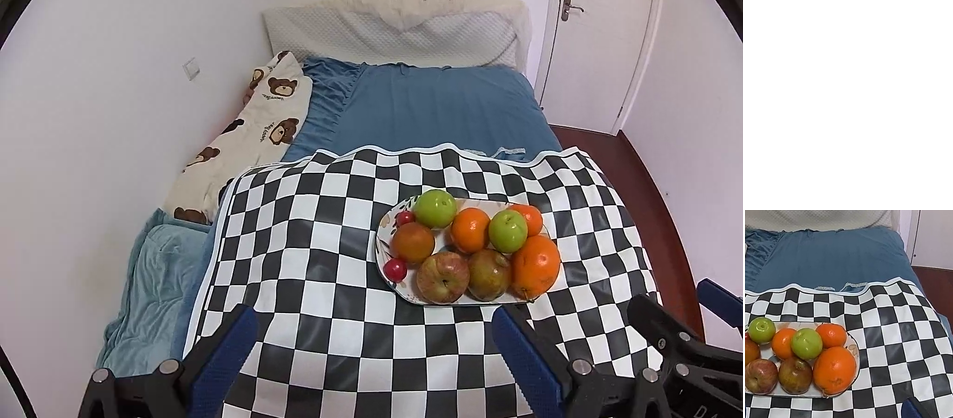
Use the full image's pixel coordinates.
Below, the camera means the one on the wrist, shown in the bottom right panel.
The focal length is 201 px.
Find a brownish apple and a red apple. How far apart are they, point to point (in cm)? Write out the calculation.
Brownish apple: at (794, 376), depth ≈ 32.7 cm
Red apple: at (760, 376), depth ≈ 31.8 cm
Difference in the image plane ≈ 5.7 cm
Depth difference = 32.7 − 31.8 = 0.9 cm
Distance = √(difference in the image plane² + depth difference²) = √(5.7² + 0.9²) = 5.8 cm
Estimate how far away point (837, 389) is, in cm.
32.9
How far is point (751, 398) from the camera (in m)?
0.347
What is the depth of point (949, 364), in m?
0.340
